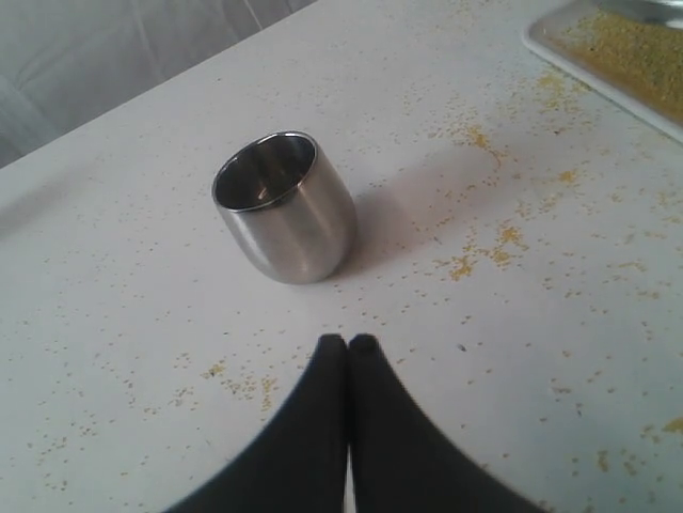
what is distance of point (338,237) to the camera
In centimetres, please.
30.9cm or so.
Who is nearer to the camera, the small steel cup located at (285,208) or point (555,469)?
Looks like point (555,469).
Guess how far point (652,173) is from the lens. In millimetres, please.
I'd estimate 295mm.
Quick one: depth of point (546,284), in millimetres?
It's roughly 269mm from the lens.
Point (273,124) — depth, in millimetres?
The depth is 491mm.
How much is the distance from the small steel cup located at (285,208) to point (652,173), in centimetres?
It's about 20.5cm.
